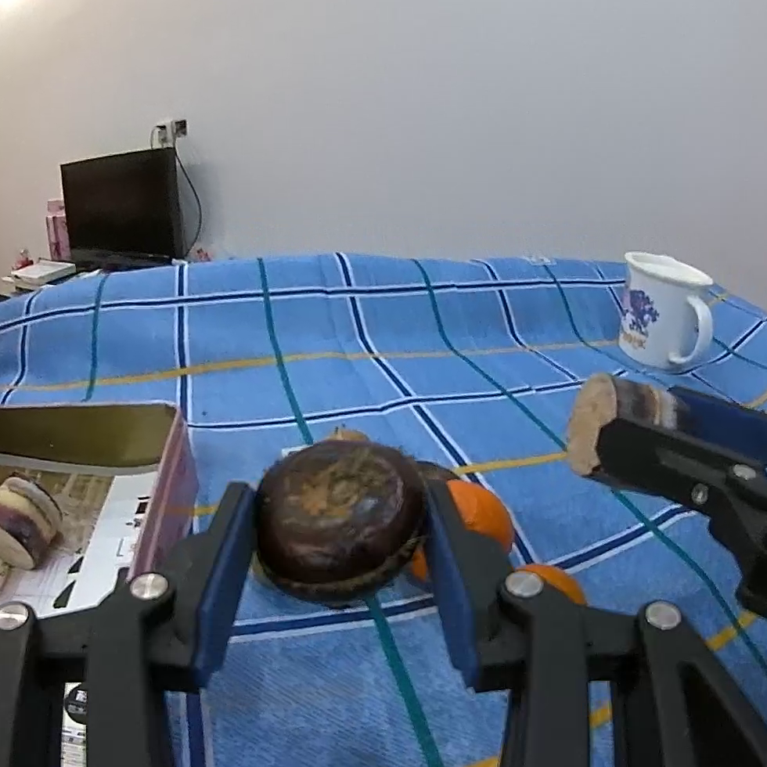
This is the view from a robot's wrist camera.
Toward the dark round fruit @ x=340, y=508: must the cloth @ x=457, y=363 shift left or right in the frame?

Left

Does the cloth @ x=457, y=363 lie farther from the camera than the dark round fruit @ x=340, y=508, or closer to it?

Farther

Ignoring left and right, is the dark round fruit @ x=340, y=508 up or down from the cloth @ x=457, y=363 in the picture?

Down

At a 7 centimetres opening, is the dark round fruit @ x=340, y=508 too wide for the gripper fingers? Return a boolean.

False

